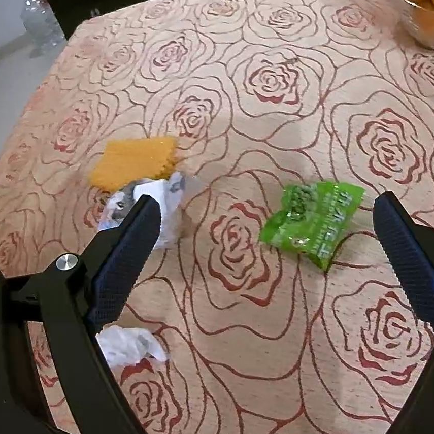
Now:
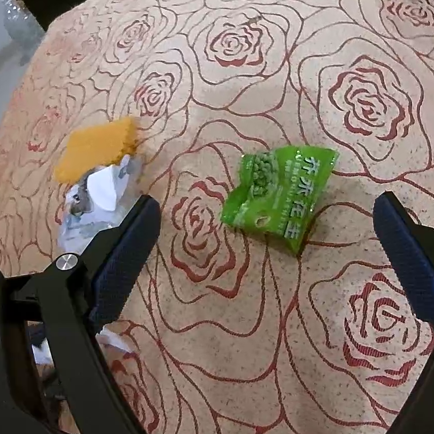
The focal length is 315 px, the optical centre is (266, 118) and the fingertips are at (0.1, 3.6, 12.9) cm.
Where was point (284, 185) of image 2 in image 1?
[321, 213]
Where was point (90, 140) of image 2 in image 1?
[131, 152]
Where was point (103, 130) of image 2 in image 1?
[146, 145]
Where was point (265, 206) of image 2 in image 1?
[302, 229]
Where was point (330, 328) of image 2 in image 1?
[349, 334]
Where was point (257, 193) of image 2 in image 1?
[294, 218]
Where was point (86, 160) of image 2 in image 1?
[127, 170]
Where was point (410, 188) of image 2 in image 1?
[419, 224]
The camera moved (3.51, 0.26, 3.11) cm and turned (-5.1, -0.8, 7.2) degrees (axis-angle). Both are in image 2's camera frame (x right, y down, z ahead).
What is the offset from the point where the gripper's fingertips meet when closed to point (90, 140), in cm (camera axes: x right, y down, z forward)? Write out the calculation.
Same point in image 1: (131, 152)
Lens distortion: too large to triangulate
Depth by eye ~ 24.0 cm
Right of the camera ~ -15.2 cm
Down from the camera ~ 1.9 cm
Offset = (right, down, depth) - fingertips = (-15.2, 1.9, 24.0) - (0.1, 3.6, 12.9) = (-15.3, -1.7, 11.1) cm
Between the fingers? no
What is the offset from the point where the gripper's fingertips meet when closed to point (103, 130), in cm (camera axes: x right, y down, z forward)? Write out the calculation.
Same point in image 1: (146, 145)
Lens distortion: too large to triangulate
Depth by eye ~ 24.1 cm
Right of the camera ~ -13.8 cm
Down from the camera ~ 1.0 cm
Offset = (right, down, depth) - fingertips = (-13.8, 1.0, 24.1) - (0.1, 3.6, 12.9) = (-13.9, -2.6, 11.2) cm
Between the fingers? no
